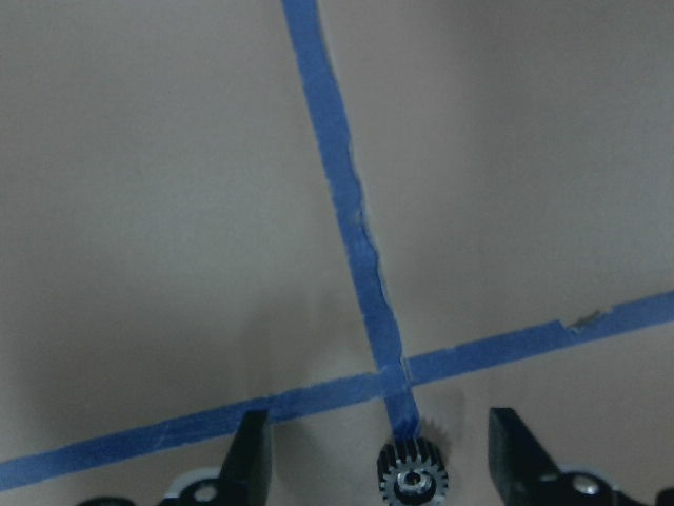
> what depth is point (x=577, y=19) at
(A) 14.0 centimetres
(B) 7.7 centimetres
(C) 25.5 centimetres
A
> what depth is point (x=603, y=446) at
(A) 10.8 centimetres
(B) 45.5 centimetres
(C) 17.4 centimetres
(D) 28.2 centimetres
C
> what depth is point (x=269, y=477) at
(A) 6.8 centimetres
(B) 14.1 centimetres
B
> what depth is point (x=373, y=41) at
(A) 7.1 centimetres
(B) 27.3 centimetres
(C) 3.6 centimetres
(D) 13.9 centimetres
D
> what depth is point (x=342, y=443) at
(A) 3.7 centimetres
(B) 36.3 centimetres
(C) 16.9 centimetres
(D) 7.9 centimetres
C
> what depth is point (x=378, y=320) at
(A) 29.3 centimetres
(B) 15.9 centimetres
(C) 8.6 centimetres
B
